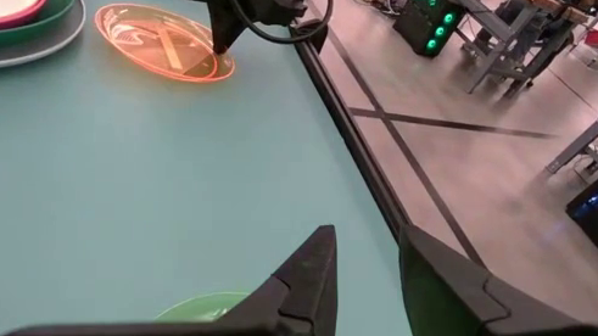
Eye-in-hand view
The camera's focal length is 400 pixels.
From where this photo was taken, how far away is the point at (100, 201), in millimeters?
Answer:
325 millimeters
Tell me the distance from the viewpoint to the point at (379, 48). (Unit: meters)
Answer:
3.278 meters
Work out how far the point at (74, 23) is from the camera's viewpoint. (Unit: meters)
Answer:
0.452 meters
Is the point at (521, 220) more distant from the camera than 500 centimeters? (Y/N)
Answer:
N
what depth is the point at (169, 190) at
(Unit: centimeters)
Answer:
35.7 centimeters
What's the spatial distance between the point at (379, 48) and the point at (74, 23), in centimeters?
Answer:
308.6 centimeters
